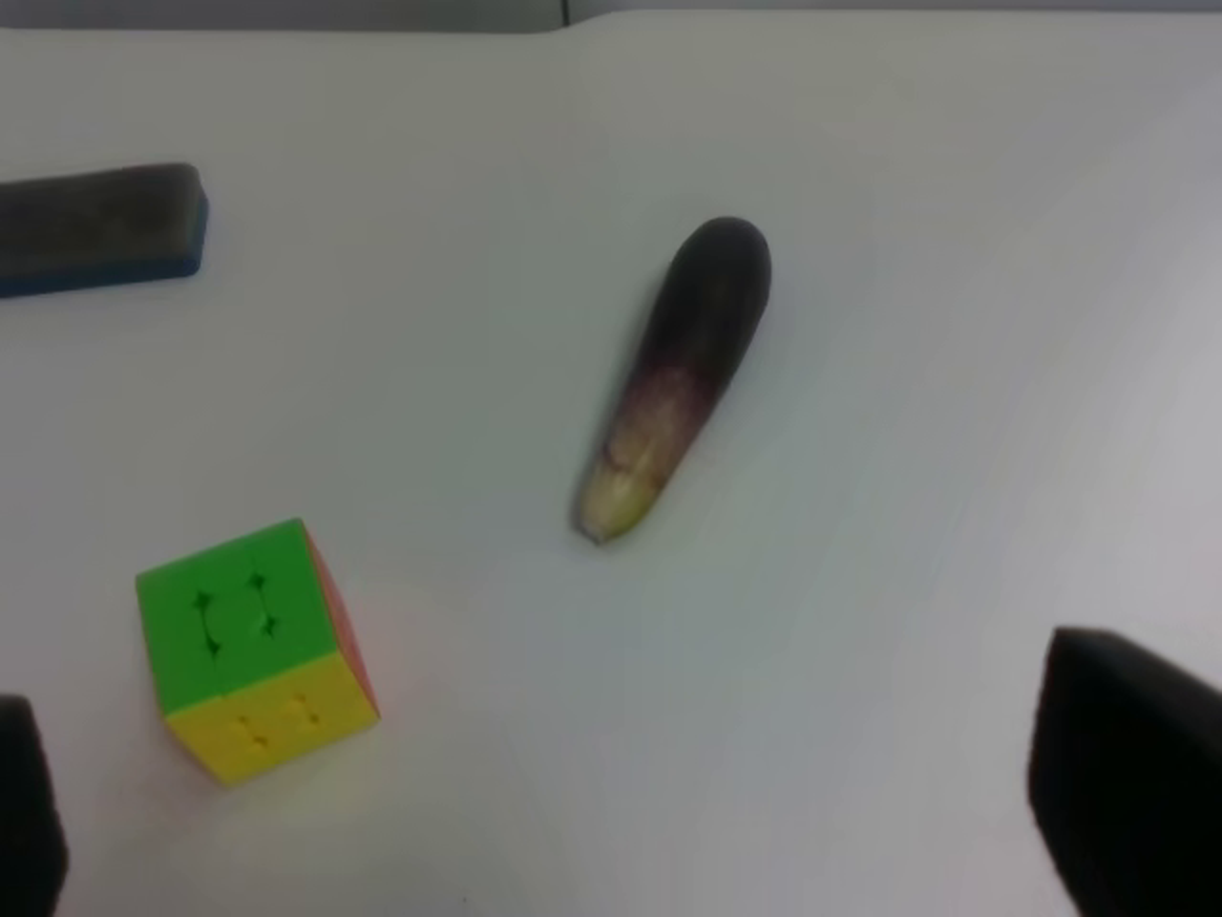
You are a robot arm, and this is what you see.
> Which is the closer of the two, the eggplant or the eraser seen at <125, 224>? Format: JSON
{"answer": "eggplant"}
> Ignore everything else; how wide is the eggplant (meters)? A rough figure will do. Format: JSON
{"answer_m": 0.04}
